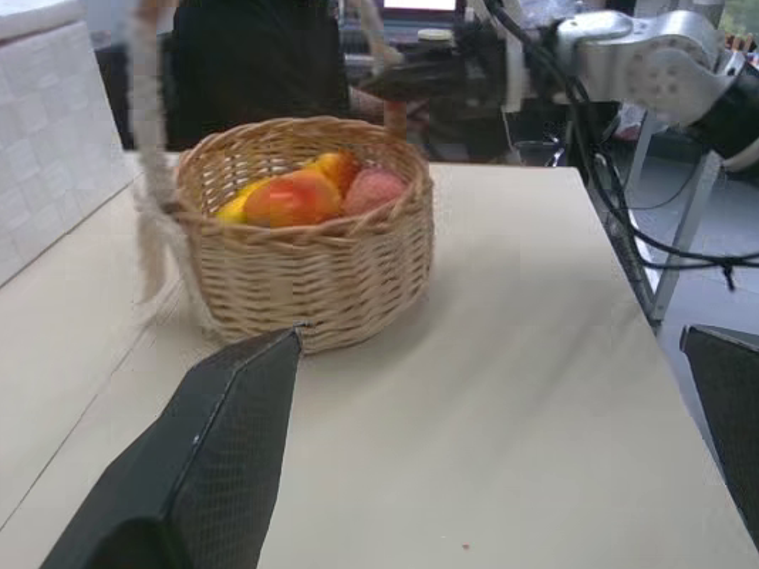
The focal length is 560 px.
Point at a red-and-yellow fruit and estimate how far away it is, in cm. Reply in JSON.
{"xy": [302, 197], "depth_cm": 38.2}
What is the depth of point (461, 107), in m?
0.402
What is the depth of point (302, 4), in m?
0.927
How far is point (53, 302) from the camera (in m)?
0.447
